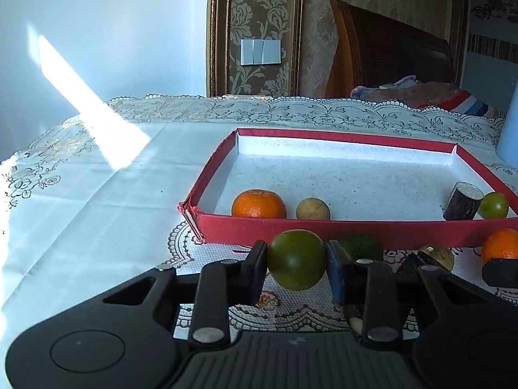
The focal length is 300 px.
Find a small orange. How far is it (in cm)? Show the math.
Location: (252, 203)
Edges: (233, 202), (284, 204)
Apparent size = √((284 − 233)² + (204 − 202)²) = 51 px
Real size ≈ 4.0 cm
Depth = focal length × real size / apparent size = 300 × 4.0 / 51 = 23.5 cm
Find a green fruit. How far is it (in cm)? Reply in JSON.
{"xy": [296, 255], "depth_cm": 14.3}
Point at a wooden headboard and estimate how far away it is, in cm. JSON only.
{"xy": [379, 50], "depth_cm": 139.9}
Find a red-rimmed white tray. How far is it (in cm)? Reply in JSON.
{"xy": [386, 188], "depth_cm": 32.4}
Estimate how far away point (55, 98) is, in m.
0.608
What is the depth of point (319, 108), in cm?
62.2
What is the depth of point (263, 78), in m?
1.030
